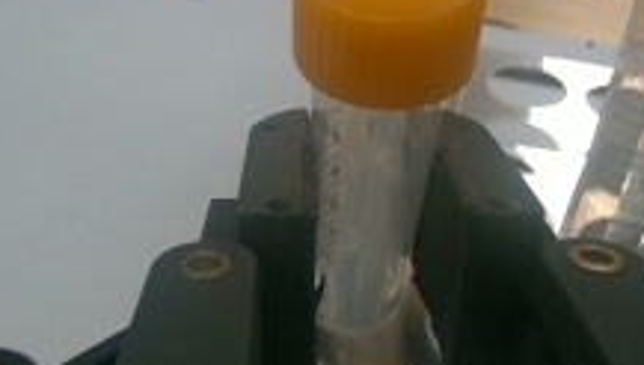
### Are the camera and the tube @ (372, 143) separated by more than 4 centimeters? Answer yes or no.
yes

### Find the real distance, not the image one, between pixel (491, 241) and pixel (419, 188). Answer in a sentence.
The real-world distance between pixel (491, 241) and pixel (419, 188) is approximately 1 centimeter.

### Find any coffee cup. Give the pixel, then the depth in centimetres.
I don't see the coffee cup anywhere in the frame.

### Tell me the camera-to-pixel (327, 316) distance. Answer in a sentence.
Pixel (327, 316) has a depth from the camera of 9 centimeters.

